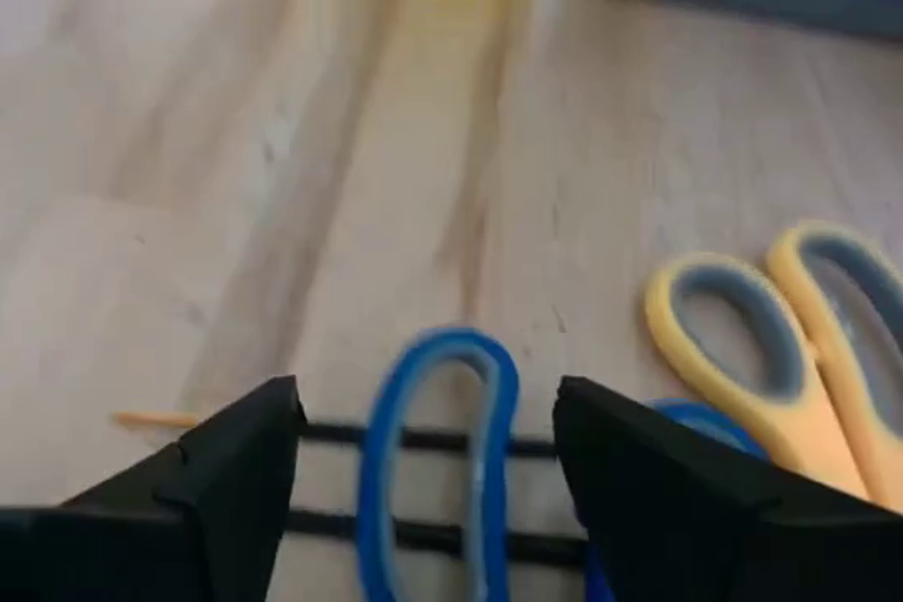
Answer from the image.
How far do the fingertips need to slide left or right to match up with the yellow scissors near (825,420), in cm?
right 10.1 centimetres
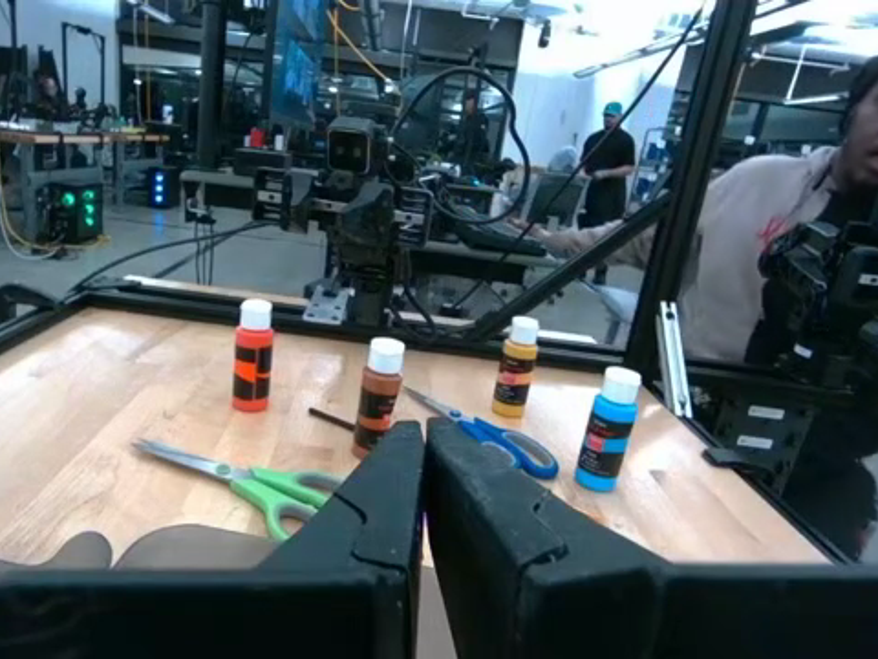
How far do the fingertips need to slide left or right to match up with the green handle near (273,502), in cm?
left 7.3 centimetres
